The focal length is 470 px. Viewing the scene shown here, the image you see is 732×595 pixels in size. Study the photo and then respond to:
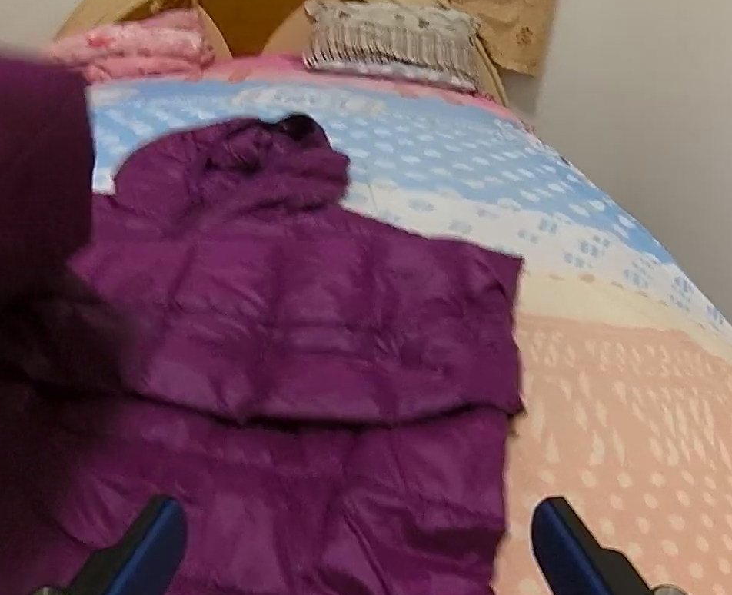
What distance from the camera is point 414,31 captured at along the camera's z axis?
4.431 ft

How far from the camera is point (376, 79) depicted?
128.4 cm

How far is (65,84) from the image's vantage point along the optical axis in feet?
0.360

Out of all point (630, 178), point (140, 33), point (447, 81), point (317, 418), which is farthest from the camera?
point (630, 178)

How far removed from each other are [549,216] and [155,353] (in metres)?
0.443

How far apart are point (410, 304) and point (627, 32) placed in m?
1.867

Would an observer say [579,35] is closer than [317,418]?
No

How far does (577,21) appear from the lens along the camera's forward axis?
1436 millimetres

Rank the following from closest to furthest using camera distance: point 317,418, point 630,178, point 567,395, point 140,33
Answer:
point 317,418 < point 567,395 < point 140,33 < point 630,178

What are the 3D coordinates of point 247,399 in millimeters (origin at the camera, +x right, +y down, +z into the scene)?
(-50, 42, 190)

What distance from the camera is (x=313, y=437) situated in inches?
7.37

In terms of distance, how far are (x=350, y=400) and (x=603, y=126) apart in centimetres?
190.3

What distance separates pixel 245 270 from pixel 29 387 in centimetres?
14.3

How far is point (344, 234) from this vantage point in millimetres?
336

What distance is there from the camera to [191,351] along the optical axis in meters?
0.209

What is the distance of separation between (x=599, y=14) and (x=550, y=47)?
26.5cm

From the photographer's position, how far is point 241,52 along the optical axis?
1.517 meters

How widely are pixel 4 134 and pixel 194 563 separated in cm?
14.0

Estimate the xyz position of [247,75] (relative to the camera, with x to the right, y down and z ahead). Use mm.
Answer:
(-306, -606, 1139)

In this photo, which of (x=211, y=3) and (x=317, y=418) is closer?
(x=317, y=418)

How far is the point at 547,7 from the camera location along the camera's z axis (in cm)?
140.3

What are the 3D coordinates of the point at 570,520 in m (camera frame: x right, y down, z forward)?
(0.046, 0.047, 0.088)

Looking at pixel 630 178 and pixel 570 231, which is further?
pixel 630 178
